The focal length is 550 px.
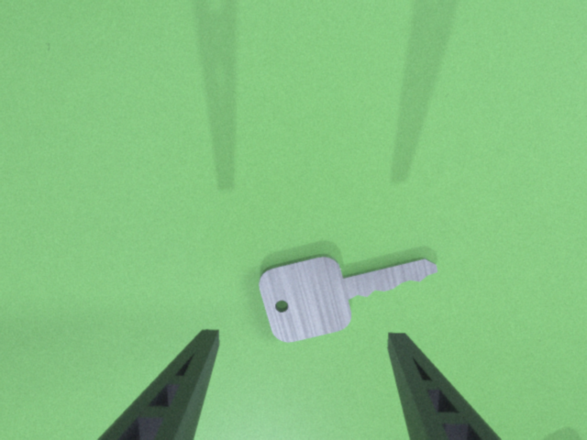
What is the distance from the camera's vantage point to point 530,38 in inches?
5.67

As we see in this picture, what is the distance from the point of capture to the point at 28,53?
14.4cm

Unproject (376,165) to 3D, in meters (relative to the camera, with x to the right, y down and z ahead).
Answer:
(0.023, -0.015, 0.153)

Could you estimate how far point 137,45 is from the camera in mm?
143

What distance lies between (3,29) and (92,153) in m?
0.038

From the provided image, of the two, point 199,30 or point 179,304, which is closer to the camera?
point 199,30

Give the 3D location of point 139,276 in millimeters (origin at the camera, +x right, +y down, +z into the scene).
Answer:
(-45, 17, 162)

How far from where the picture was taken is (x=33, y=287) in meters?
0.162

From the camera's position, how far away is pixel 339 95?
148 mm

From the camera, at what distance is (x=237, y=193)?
155 millimetres

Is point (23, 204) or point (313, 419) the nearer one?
point (23, 204)

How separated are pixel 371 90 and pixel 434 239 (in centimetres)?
4.7

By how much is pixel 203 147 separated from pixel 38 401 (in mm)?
98

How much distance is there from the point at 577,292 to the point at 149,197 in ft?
0.425

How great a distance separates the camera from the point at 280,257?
160mm

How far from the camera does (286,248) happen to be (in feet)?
0.524

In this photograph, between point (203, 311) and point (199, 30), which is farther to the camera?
point (203, 311)

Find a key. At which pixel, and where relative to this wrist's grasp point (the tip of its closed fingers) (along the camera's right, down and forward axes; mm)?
[326,292], offset (7, -9, 22)
